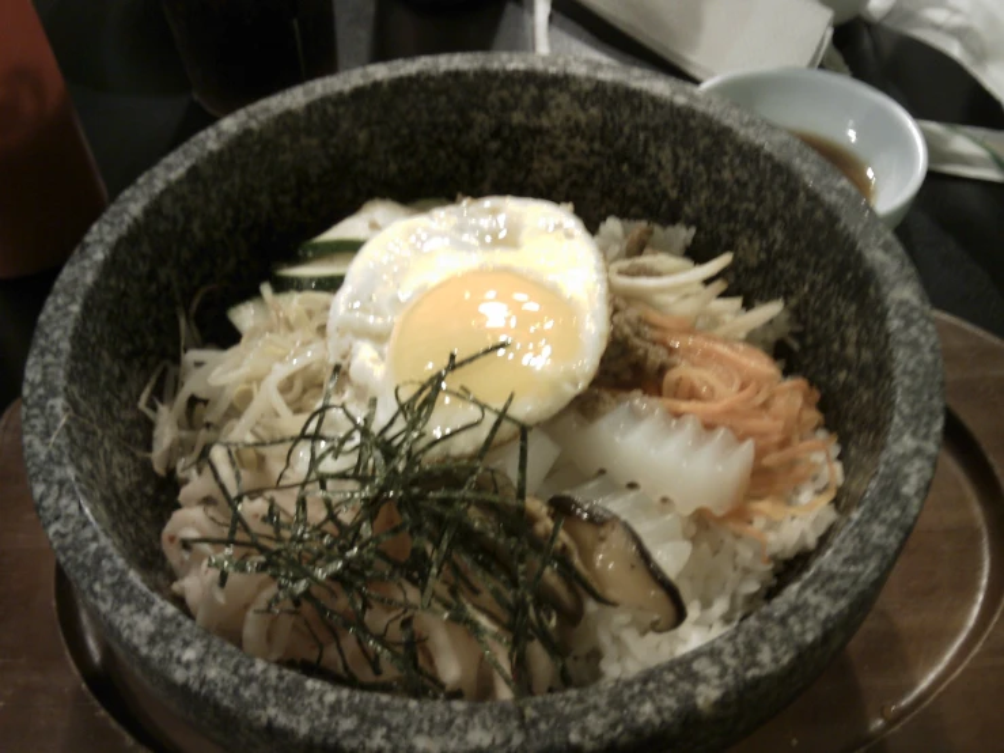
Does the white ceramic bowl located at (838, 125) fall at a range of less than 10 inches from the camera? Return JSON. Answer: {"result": false}
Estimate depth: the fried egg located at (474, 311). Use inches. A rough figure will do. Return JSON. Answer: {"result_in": 13}
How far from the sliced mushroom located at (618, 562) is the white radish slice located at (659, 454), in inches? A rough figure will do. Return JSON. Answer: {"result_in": 1}
